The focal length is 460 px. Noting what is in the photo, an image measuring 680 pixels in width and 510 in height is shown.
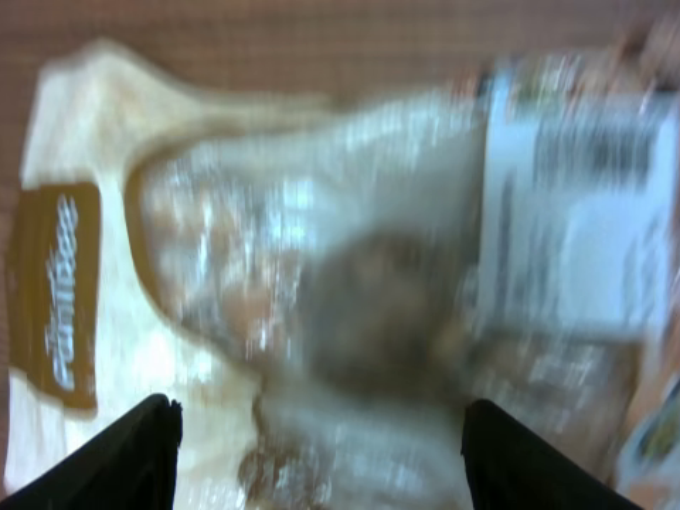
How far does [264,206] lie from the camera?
14.7 centimetres

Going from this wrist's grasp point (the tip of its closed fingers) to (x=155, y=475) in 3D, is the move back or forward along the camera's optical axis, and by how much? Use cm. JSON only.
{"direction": "back", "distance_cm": 1.9}

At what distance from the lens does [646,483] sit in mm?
123

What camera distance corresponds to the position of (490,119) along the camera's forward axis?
13.3 centimetres

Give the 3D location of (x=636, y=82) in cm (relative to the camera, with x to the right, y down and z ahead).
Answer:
(8.1, -4.7, 12.5)

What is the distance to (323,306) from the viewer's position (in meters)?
0.143

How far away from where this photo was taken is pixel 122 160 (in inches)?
6.25

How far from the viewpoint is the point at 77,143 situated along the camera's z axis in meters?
0.163

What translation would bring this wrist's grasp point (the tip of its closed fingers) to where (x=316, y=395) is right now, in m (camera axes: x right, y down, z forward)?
(-0.005, 0.009, 0.047)

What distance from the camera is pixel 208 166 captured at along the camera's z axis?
0.499ft

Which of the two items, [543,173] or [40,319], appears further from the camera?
[40,319]

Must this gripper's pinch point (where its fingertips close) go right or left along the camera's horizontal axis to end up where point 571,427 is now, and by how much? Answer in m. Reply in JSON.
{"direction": "right", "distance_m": 0.066}

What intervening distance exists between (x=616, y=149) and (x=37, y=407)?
8.17 inches

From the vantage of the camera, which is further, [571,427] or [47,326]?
[47,326]

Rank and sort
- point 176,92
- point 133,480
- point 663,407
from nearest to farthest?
point 133,480 → point 663,407 → point 176,92

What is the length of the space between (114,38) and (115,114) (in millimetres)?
28

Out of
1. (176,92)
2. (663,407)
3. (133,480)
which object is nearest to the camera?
(133,480)

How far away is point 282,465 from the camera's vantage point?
144 millimetres

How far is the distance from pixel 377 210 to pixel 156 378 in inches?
3.65

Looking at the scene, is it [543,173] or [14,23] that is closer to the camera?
[543,173]

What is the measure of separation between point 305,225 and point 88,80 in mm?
98

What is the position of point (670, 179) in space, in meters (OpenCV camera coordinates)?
(0.088, -0.020, 0.123)

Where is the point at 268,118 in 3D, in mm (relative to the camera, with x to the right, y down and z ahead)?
(-23, -44, 148)

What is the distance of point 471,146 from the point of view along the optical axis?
13.4 centimetres

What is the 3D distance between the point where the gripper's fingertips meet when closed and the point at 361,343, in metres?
0.046

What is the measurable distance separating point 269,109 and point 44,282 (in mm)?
104

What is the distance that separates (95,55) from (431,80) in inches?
4.72
